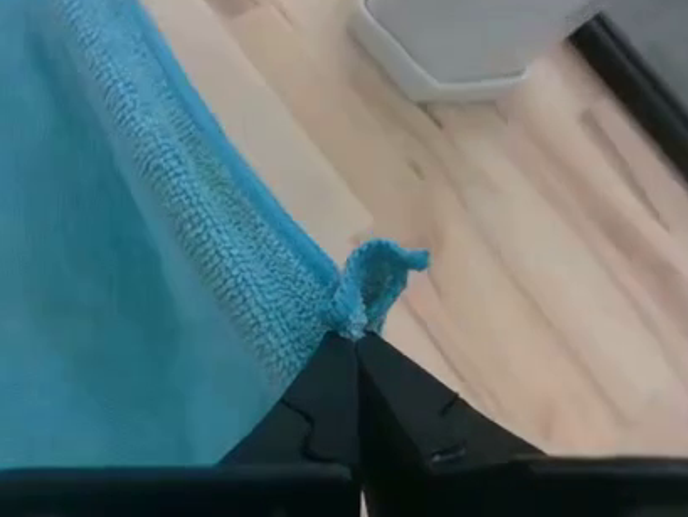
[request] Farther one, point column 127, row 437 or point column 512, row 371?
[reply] point column 512, row 371
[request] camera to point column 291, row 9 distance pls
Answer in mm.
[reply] 339
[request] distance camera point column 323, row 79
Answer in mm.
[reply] 331
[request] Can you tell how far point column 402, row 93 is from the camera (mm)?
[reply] 348
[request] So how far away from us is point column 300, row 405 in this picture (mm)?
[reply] 72
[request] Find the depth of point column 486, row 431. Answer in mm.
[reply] 68
